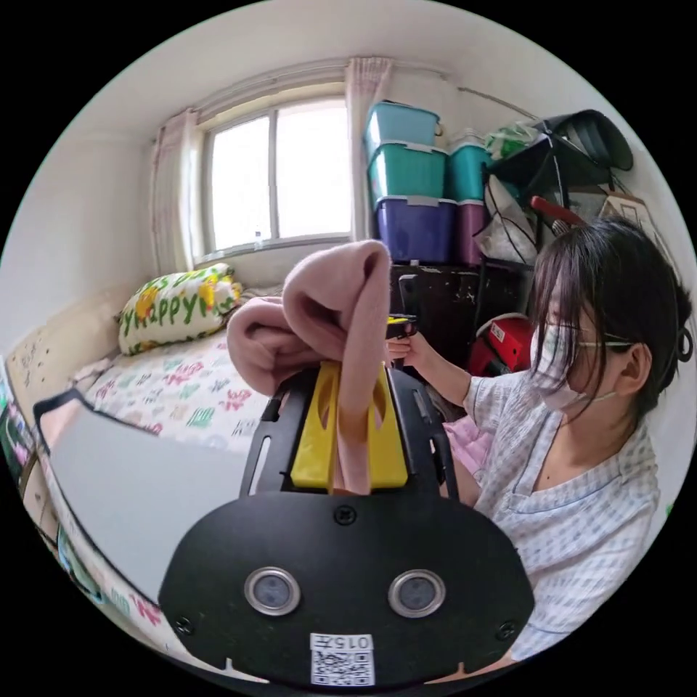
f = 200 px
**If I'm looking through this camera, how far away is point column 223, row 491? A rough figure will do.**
around 15 in

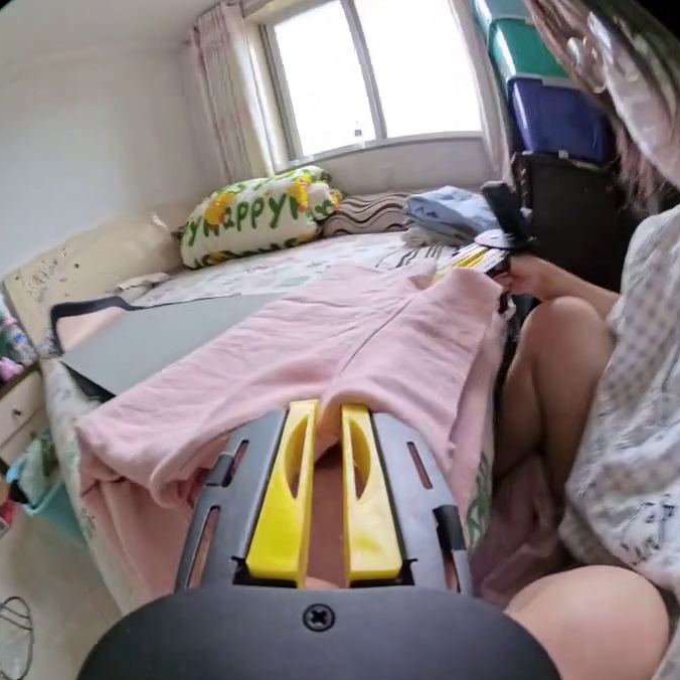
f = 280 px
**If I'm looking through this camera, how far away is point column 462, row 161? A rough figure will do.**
around 64 in

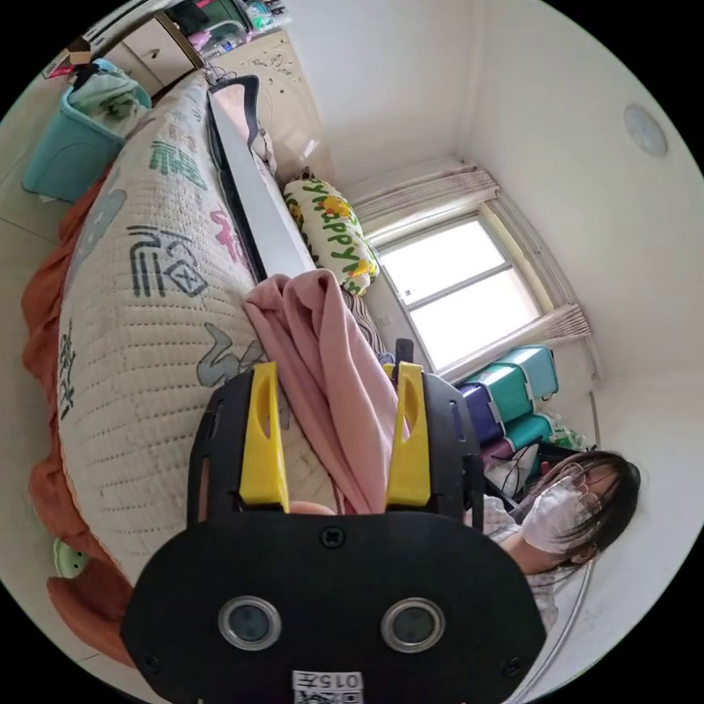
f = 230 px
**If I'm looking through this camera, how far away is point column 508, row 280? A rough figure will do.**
around 97 in

